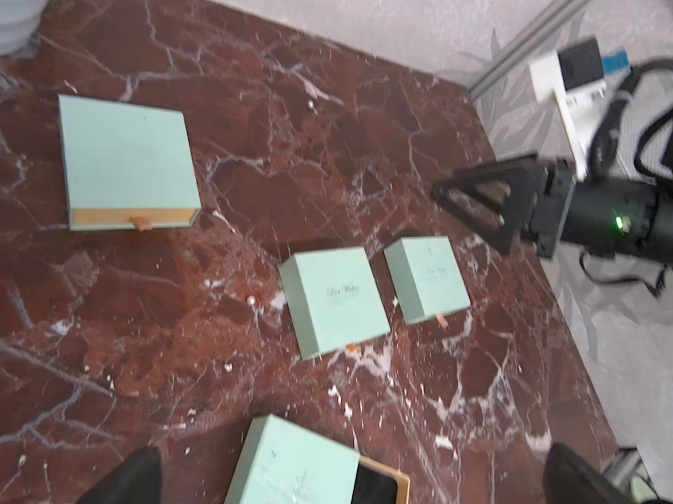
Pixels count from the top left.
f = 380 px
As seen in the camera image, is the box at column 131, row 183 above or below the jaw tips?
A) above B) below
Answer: A
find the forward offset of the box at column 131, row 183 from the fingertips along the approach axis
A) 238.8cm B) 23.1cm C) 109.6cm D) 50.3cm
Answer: B
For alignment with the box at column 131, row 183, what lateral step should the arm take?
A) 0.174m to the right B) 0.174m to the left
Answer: B
